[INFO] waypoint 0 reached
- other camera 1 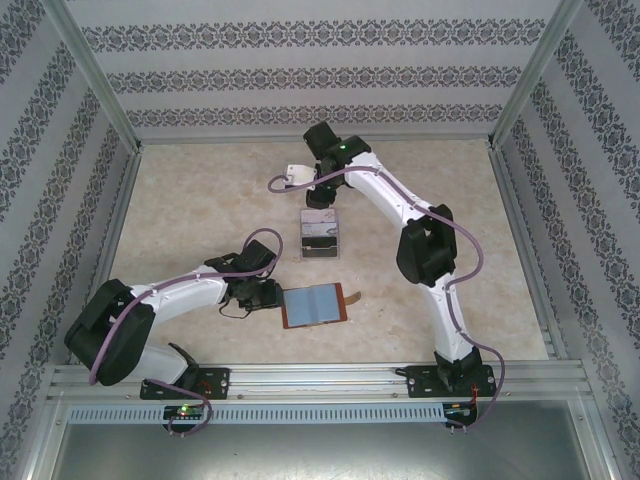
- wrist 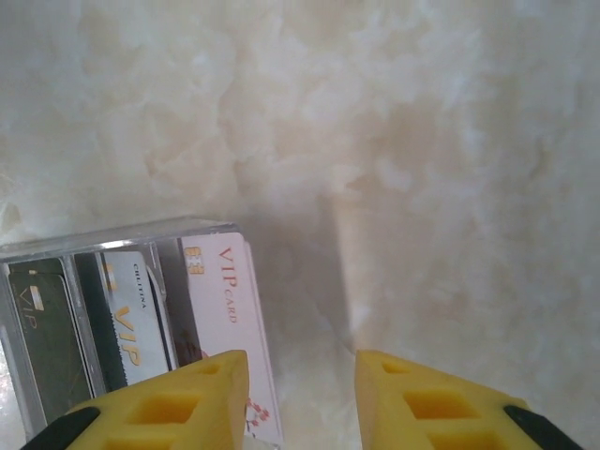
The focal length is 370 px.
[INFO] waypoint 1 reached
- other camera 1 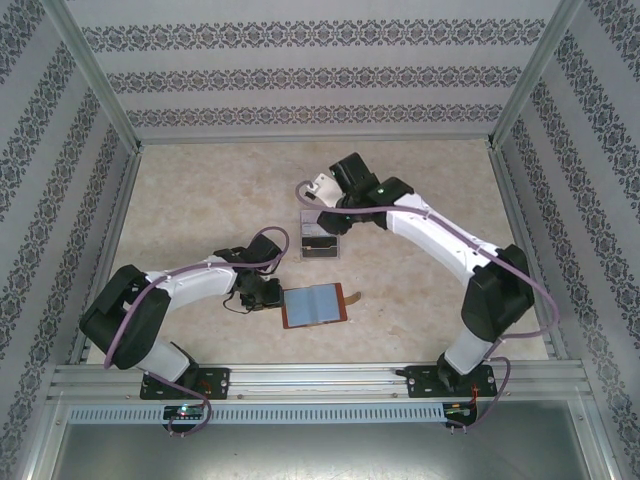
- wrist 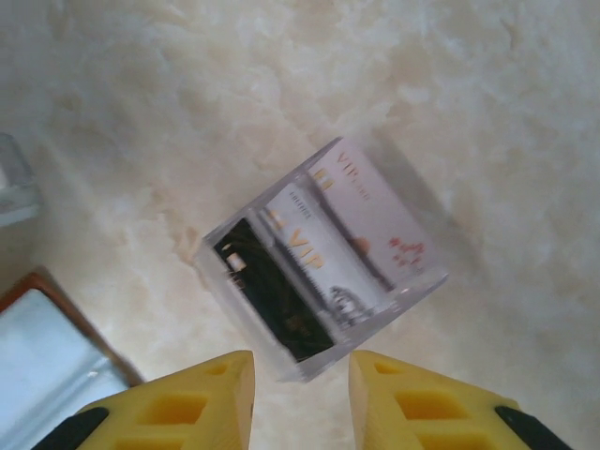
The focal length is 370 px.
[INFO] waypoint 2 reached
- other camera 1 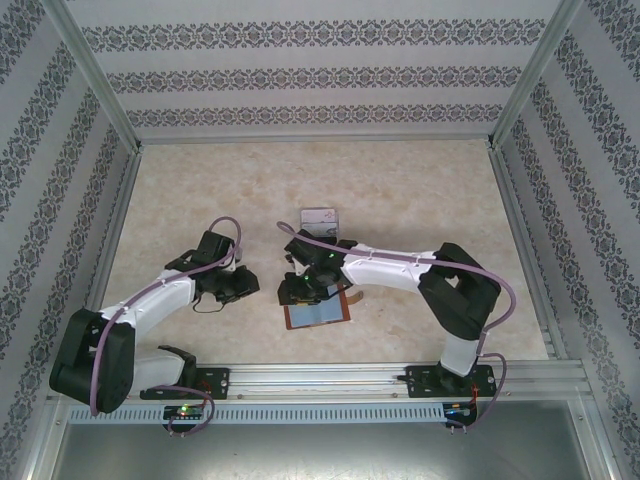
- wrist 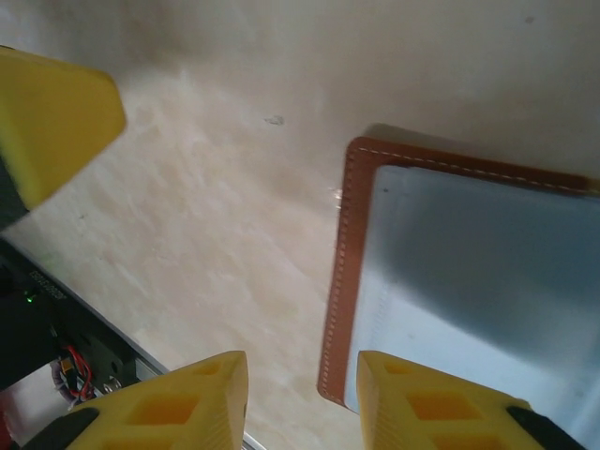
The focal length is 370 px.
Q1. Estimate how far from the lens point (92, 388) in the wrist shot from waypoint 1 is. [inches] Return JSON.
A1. {"estimate_in": 9.1}

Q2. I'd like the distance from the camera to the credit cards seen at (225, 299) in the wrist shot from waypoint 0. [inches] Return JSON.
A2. {"estimate_in": 5.8}

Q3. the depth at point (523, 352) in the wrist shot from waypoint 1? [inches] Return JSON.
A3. {"estimate_in": 10.6}

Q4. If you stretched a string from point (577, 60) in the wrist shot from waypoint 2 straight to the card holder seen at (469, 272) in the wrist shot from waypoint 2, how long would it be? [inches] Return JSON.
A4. {"estimate_in": 2.1}

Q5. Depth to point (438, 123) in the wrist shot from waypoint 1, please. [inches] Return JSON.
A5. {"estimate_in": 11.4}

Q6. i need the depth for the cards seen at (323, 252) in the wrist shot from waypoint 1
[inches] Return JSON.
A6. {"estimate_in": 8.5}

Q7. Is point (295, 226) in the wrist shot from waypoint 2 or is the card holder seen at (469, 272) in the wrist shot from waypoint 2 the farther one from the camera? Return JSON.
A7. {"estimate": "point (295, 226) in the wrist shot from waypoint 2"}

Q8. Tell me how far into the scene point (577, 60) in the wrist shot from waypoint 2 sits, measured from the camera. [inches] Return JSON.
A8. {"estimate_in": 3.0}

